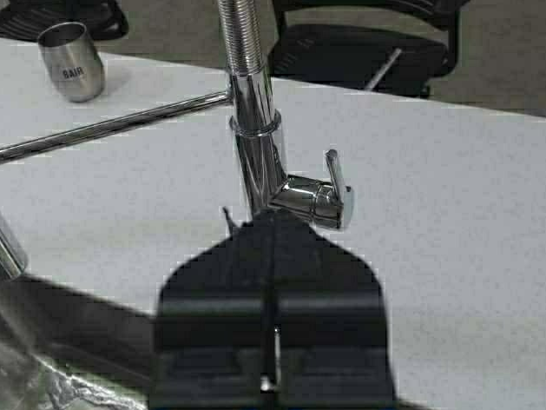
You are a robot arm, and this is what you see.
Need depth of the steel tumbler from the camera. Answer in cm. (Use "skip" if it's out of view.) -> 88.4 centimetres
